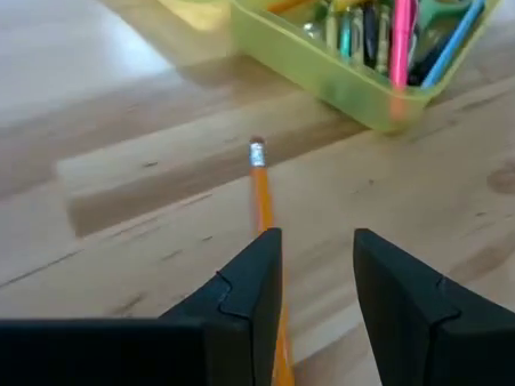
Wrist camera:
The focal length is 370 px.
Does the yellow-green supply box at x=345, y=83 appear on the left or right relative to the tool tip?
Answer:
right
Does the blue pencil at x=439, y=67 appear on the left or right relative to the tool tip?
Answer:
right
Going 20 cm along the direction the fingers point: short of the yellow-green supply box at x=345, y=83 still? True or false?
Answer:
False.
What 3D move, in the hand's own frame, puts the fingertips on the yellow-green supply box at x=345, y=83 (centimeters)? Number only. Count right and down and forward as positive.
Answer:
2.0, -3.8, 10.9
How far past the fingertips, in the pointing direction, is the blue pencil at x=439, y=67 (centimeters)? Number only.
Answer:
14.6
